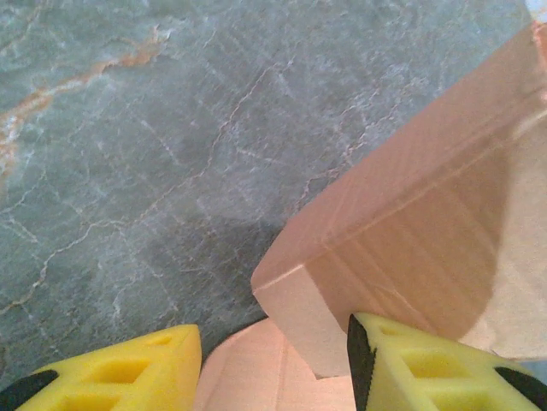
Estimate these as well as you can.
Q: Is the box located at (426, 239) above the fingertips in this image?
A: yes
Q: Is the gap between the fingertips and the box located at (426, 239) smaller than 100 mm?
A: yes
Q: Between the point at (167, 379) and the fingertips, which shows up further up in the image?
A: the fingertips
